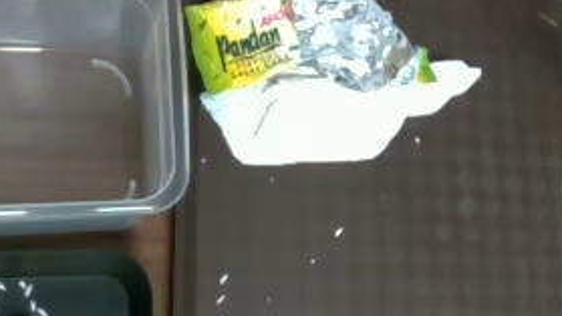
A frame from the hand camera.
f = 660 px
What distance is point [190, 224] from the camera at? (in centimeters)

38.7 cm.

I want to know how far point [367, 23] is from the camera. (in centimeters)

43.1 cm.

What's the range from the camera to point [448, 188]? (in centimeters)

44.2 cm.

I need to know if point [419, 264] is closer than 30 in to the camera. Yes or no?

Yes.

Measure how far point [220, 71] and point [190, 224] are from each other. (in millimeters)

97 mm.

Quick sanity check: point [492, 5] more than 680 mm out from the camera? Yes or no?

No.

